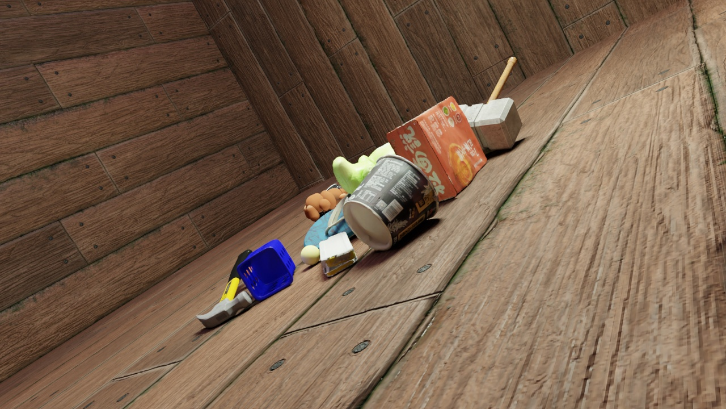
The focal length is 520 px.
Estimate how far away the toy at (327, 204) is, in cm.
134.1
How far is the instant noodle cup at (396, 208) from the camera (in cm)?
86.5
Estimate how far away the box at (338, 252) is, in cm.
97.5
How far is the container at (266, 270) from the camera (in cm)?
103.7
